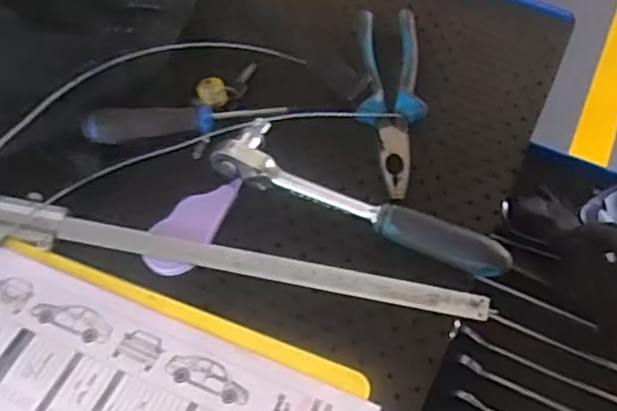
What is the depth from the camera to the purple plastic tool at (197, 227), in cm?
50.1
